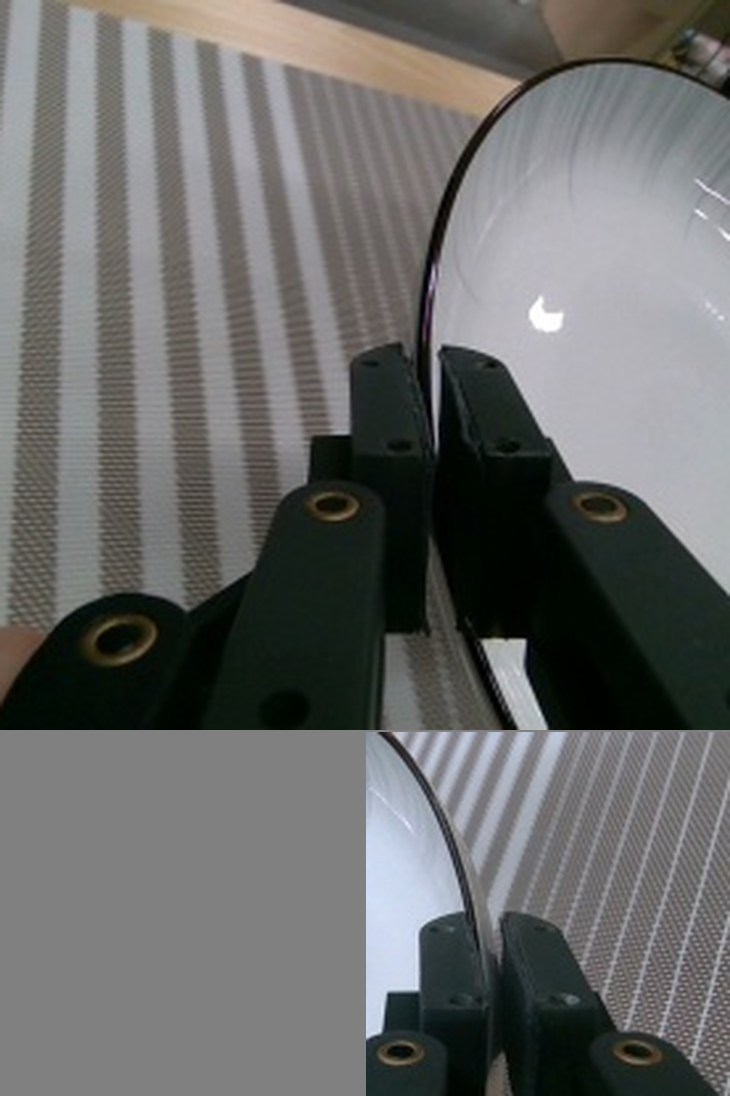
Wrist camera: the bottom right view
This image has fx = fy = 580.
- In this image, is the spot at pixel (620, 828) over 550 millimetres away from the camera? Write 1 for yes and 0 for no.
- 0
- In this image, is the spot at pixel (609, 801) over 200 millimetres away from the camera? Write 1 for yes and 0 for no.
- 1
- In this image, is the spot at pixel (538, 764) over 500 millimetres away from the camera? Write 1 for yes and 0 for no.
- 0
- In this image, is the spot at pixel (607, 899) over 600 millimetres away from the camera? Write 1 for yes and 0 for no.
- 0
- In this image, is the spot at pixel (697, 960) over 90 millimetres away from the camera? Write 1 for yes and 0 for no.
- 1
